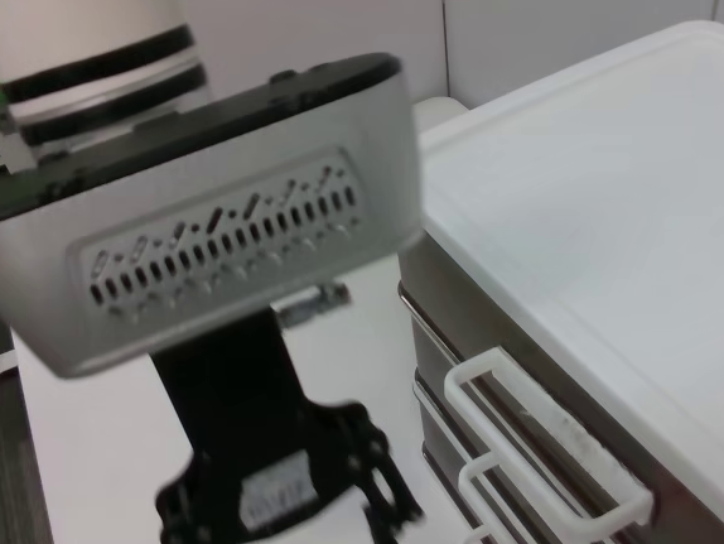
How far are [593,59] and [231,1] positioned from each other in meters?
0.428

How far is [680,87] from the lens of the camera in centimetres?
42.0

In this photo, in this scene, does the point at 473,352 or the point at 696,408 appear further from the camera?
the point at 473,352

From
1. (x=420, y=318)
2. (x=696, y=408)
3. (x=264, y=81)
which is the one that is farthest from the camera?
(x=264, y=81)

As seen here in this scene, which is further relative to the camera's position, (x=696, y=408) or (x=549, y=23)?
(x=549, y=23)

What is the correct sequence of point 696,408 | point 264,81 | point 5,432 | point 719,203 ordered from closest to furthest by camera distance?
point 696,408 < point 719,203 < point 264,81 < point 5,432

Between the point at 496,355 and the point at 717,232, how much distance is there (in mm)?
105

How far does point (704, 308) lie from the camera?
30.9cm

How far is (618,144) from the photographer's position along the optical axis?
392 mm

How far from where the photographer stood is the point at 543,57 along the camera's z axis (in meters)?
0.755

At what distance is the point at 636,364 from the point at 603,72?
0.209 m

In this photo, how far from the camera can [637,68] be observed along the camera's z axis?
43.9cm

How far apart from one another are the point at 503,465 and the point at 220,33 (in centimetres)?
56.5

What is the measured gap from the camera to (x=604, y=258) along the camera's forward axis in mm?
337

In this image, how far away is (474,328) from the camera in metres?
0.381

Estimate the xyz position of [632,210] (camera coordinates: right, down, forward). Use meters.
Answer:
(0.120, -0.028, 0.356)

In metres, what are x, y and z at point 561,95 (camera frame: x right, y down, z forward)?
(0.108, -0.096, 0.431)

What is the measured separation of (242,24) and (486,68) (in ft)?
0.867

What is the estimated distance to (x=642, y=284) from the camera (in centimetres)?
32.2

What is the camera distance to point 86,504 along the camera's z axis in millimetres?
611

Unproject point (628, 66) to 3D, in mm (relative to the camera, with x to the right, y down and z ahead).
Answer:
(146, -113, 442)

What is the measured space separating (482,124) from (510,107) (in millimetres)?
20

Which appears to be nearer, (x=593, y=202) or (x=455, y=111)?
(x=593, y=202)
